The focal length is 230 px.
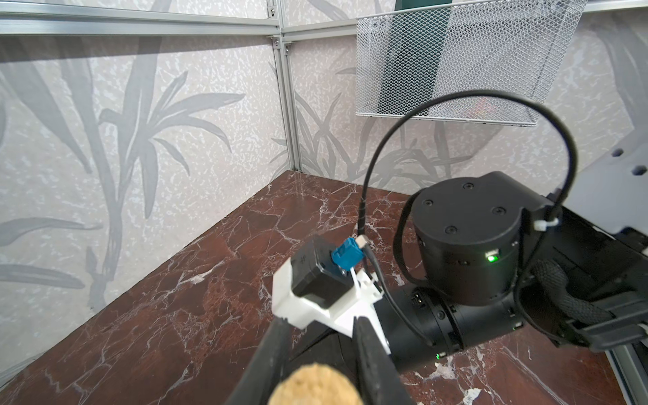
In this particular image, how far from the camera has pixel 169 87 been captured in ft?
1.479

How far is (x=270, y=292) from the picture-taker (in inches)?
15.85

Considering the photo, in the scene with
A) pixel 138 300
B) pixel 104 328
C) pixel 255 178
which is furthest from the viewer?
pixel 255 178

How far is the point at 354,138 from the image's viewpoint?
0.710 meters

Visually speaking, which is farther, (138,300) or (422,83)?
(422,83)

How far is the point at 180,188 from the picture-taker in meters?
0.506

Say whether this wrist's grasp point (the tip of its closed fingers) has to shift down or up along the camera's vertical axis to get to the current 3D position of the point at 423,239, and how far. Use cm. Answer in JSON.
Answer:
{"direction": "up", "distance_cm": 2.8}

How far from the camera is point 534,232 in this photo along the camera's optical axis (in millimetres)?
132

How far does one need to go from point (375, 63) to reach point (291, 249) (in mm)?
422

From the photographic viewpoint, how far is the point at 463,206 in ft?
0.466

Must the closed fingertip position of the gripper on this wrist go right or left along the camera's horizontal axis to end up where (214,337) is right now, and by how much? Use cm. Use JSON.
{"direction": "left", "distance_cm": 16.5}

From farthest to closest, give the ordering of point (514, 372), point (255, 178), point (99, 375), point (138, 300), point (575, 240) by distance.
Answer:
point (255, 178) → point (138, 300) → point (99, 375) → point (514, 372) → point (575, 240)

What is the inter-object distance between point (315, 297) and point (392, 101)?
0.479m

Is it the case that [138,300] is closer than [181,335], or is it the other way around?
[181,335]

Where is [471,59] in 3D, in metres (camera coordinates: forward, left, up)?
(0.443, -0.290, 0.259)

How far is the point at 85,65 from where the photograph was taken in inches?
13.54

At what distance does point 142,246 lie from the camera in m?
0.456

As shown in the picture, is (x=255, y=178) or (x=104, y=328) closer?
(x=104, y=328)

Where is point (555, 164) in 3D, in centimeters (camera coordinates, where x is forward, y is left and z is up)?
(50.5, -51.7, 7.7)

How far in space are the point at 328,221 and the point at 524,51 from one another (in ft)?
1.595

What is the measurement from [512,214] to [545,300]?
0.079m

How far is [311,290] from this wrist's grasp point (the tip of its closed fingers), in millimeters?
37

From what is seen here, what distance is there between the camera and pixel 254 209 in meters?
0.616

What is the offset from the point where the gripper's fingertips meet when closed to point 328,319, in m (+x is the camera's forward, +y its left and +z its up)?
(0.046, -0.003, -0.018)

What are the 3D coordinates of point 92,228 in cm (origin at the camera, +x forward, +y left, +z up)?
(38.5, 39.2, -4.3)

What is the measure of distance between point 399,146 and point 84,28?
65.0cm

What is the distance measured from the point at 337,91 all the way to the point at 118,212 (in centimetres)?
58.1
